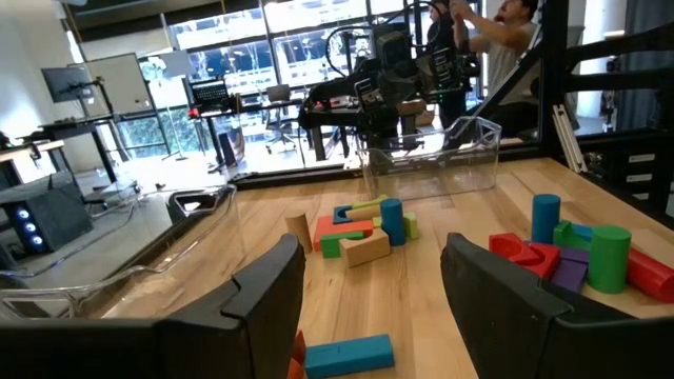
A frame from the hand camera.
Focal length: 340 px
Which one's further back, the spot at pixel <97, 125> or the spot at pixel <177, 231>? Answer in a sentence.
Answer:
In this photo, of the spot at pixel <97, 125> and the spot at pixel <177, 231>, the more distant one is the spot at pixel <97, 125>.
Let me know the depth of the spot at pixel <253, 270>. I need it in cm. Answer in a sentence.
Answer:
The picture puts the spot at pixel <253, 270> at a depth of 8 centimeters.
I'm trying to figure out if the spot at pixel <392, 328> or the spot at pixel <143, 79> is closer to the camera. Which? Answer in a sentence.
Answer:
In the depth comparison of the spot at pixel <392, 328> and the spot at pixel <143, 79>, the closer one is the spot at pixel <392, 328>.
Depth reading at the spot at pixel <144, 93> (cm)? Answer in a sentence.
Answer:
The estimated depth of the spot at pixel <144, 93> from the camera is 320 centimeters.
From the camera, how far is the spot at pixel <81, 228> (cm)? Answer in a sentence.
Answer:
In camera coordinates, the spot at pixel <81, 228> has a depth of 294 centimeters.
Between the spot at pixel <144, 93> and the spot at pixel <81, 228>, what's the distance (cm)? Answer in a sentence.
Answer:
The 3D distance between the spot at pixel <144, 93> and the spot at pixel <81, 228> comes to 135 centimeters.
